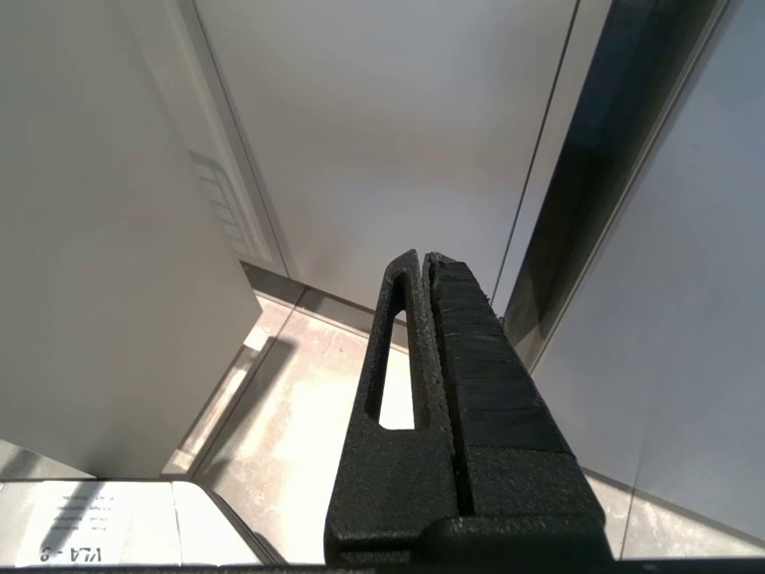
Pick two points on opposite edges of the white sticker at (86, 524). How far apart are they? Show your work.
Real size: about 10.6 cm
Endpoints: (28, 524), (129, 524)
Apparent size = 129 - 28 = 101 px
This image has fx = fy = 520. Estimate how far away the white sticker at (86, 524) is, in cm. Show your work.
Distance = focal length * real size / apparent size = 520 * 10.6 / 101 = 54.6 cm
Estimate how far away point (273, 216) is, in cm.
69.3
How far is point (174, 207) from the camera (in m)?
0.534
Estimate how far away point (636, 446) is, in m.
0.587
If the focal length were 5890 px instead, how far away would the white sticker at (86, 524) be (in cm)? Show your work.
Distance = focal length * real size / apparent size = 5890 * 10.6 / 101 = 618.2 cm
